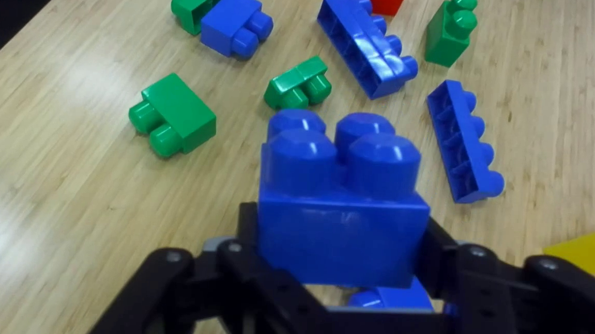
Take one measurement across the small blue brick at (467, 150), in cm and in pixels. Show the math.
Actual span ~ 12.6 cm
Edge pixels: (447, 80), (481, 199)
Span in the image = sqrt((481 - 447)**2 + (199 - 80)**2) = 124 px
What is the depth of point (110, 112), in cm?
35.2
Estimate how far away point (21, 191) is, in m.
0.31
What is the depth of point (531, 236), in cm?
36.0
